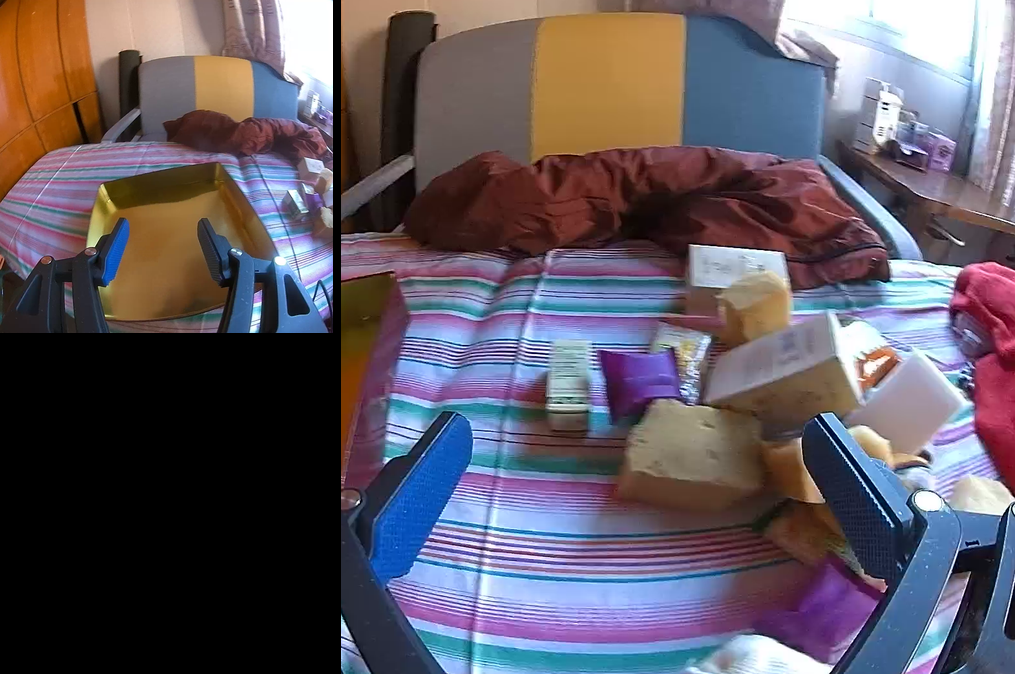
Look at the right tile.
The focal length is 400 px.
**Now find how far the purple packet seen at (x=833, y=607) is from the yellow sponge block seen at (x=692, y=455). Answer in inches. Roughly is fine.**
The distance is about 5 in.

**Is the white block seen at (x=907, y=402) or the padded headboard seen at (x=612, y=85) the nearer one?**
The closer one is the white block.

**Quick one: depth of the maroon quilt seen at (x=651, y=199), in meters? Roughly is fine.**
0.48 m or so.

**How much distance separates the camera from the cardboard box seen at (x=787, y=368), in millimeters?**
Roughly 233 mm.

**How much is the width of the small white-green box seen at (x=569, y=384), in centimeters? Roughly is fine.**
Probably around 3 cm.

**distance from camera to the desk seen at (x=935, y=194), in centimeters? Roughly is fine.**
I'd say 77 cm.

